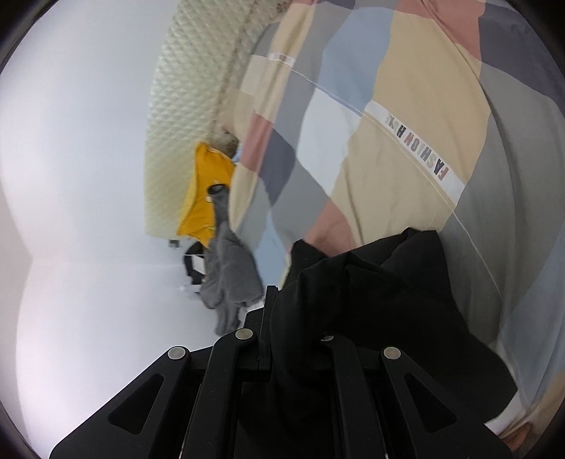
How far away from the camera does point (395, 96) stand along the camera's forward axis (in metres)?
0.262

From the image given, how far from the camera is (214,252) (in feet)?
3.467

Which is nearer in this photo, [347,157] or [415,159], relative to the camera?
[415,159]

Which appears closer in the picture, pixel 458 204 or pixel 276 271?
pixel 458 204

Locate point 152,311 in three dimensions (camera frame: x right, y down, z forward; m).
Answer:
(-1.042, 0.623, 1.461)

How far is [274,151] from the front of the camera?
61.4cm

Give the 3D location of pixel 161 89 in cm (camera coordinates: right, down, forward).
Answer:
(-57.4, -70.4, 75.5)

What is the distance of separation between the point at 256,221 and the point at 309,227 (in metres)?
0.293

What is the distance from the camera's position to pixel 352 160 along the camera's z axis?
0.366m

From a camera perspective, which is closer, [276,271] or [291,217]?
[291,217]

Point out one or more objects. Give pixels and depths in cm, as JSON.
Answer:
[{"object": "bed cover", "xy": [406, 141], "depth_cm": 26.0}, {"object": "pillow", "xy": [202, 191], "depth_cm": 110.1}, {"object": "fleece", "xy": [230, 279], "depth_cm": 75.5}]

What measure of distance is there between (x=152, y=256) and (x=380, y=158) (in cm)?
190.4

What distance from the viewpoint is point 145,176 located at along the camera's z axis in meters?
1.065

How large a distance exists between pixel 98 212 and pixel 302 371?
174.4 centimetres

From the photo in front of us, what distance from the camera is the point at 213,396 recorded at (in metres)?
0.046

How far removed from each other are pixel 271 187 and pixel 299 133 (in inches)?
7.90

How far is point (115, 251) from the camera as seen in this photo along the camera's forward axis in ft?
4.878

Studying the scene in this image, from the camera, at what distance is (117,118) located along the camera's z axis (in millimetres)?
805
